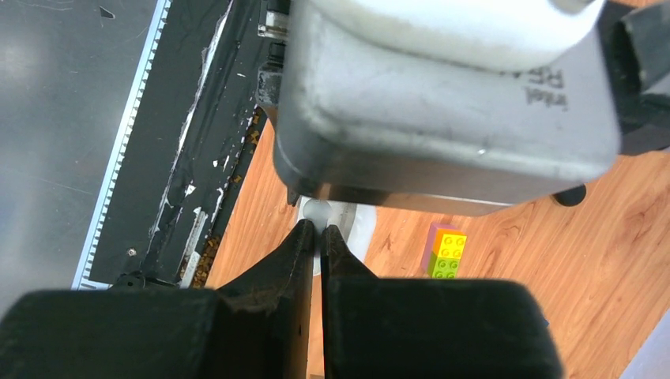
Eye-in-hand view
<question>What's the depth of pixel 261,268 in this frame?</question>
<answer>about 0.093 m</answer>
<question>what is distance of pixel 643,332 to the camera</question>
<answer>about 0.557 m</answer>
<question>Depth estimate for pixel 604,354, please.</question>
<answer>about 0.558 m</answer>
